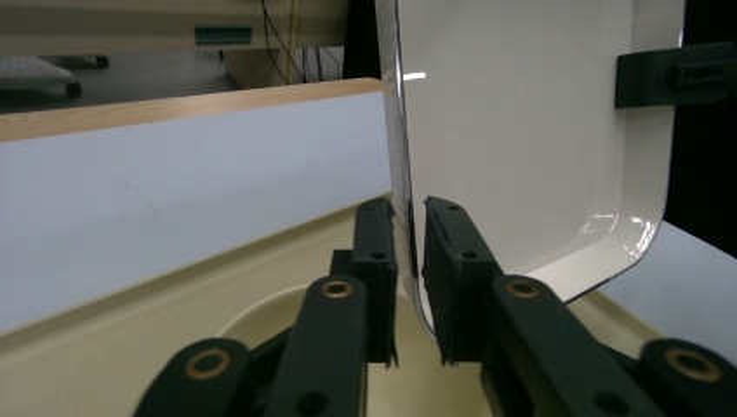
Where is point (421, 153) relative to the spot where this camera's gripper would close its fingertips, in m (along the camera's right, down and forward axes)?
(0.010, -0.027, 0.026)

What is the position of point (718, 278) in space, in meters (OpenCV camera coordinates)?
(0.311, 0.064, 0.333)

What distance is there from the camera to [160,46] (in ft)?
4.193

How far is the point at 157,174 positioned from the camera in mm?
313

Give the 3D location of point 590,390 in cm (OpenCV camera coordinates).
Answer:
(2.8, 2.3, 4.7)

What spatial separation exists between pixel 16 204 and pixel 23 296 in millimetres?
89

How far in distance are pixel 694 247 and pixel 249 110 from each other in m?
0.486

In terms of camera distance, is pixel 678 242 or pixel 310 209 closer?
pixel 310 209

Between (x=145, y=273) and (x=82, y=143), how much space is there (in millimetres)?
171

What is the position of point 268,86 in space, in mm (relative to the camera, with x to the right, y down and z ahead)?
(-465, -561, 1737)

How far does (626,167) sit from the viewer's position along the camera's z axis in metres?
0.202

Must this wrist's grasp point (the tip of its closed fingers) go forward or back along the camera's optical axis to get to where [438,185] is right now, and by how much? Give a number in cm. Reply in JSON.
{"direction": "forward", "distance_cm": 3.5}

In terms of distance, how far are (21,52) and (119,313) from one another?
130.9 centimetres

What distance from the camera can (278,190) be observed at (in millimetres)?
330

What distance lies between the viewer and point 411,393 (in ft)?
0.665

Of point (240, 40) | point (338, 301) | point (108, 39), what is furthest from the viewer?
point (240, 40)

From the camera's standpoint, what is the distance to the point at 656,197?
0.199 meters

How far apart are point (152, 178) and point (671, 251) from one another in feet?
1.548

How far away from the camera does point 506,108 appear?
0.161 m

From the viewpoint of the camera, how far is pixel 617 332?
0.875 feet

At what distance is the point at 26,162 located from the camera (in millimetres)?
293

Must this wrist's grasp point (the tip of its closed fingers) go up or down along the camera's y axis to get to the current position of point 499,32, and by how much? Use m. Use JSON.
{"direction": "up", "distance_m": 0.077}

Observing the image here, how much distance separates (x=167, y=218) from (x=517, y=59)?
0.824ft

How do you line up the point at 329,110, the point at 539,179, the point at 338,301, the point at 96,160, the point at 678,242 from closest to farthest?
the point at 338,301 → the point at 539,179 → the point at 96,160 → the point at 678,242 → the point at 329,110

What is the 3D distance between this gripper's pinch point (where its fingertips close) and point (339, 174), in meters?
0.260

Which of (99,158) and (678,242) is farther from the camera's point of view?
(678,242)

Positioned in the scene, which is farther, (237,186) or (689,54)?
(237,186)
